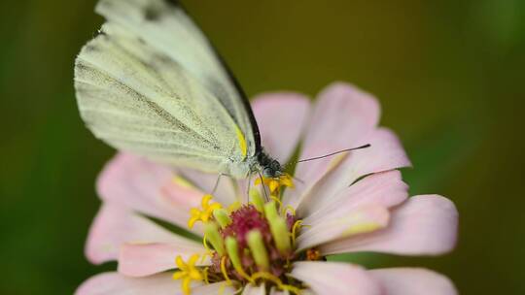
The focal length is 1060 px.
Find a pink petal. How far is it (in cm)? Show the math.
Pixel: (408, 230)
Edge pixels: (323, 253), (457, 217)
Apparent span = √((457 − 323)² + (253 − 217)²) = 139 px
Actual span ≈ 1.8 cm
Depth = focal length × actual span ÷ apparent span = 1060 × 1.8 ÷ 139 = 13.7 cm
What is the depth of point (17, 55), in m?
0.205
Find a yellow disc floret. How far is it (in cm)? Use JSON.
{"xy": [202, 212], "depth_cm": 15.8}
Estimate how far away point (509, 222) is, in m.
0.195
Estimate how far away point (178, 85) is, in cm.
15.5
